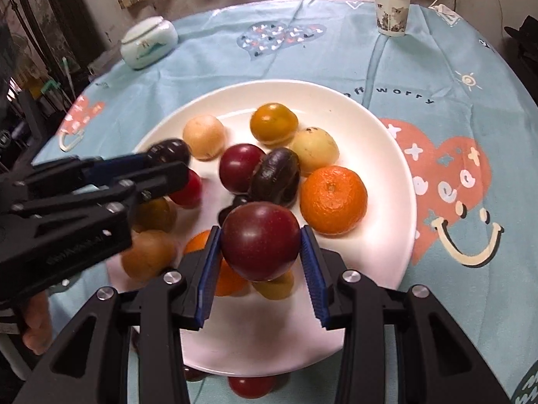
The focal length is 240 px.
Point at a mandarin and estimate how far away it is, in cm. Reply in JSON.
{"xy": [334, 200], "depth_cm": 13.9}
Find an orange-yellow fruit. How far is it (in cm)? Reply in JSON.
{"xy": [274, 123], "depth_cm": 19.7}
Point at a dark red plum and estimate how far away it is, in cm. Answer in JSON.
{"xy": [260, 241], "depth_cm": 9.8}
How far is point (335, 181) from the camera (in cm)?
14.3
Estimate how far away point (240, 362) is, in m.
0.107
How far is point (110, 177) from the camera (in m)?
0.139
